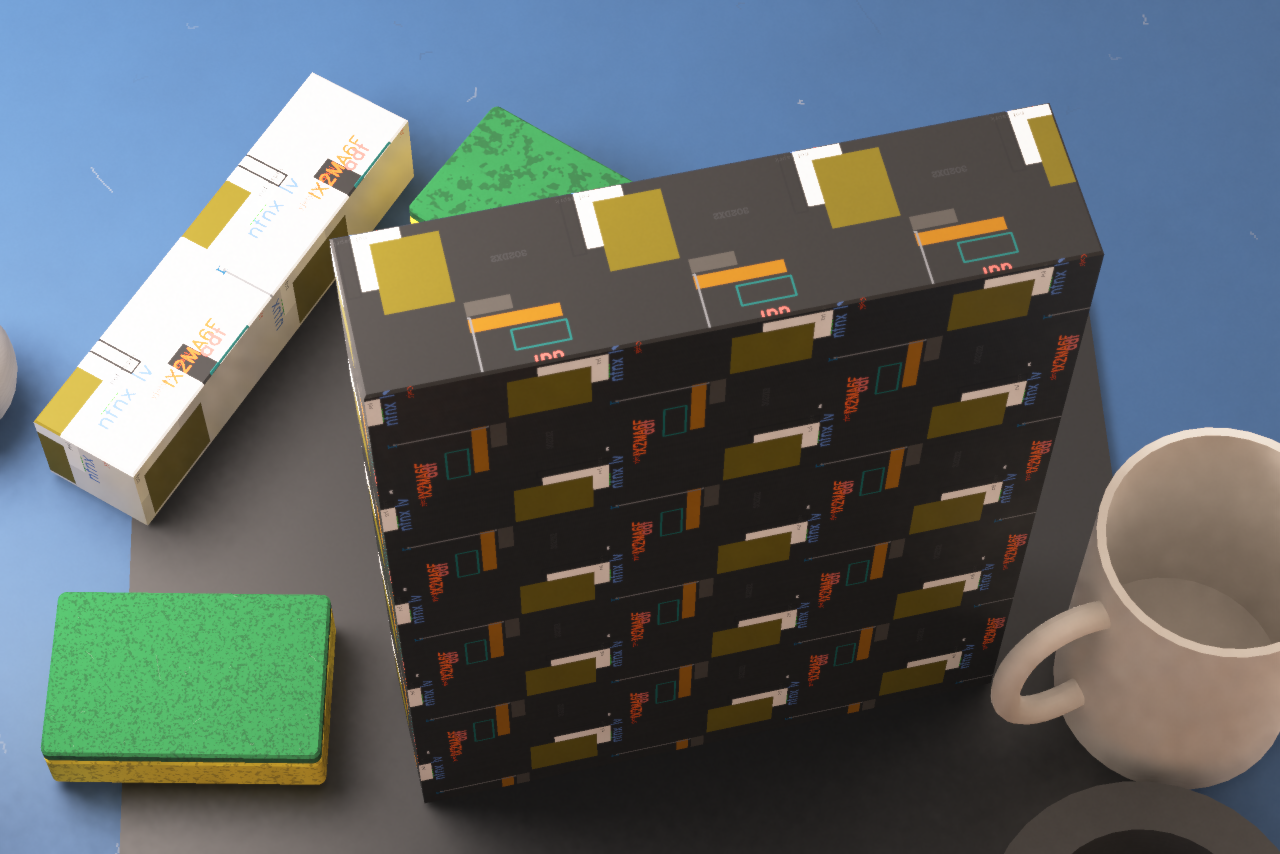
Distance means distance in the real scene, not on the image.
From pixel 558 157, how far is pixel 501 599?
26.5 centimetres

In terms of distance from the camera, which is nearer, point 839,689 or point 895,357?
point 895,357

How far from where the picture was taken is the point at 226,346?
1098 millimetres

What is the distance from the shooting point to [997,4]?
48.36 inches

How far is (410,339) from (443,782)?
274 millimetres

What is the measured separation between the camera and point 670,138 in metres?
1.195

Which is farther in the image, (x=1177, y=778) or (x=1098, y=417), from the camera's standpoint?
(x=1098, y=417)

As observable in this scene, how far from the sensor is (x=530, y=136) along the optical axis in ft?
3.755

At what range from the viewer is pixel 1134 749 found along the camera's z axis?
1039 mm

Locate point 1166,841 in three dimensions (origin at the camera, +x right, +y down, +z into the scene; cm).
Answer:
(18.1, 14.3, 103.1)

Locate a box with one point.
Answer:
(713,441)

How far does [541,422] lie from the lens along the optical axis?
83.5 centimetres

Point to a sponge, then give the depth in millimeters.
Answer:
[190, 688], 1046 millimeters

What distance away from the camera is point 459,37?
1.218 meters

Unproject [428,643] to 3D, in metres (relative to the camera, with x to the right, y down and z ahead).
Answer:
(-0.066, 0.068, 0.941)

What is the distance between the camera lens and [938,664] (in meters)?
1.050

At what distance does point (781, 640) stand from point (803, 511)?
0.303 ft

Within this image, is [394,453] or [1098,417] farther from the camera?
[1098,417]

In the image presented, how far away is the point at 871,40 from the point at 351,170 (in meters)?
0.228
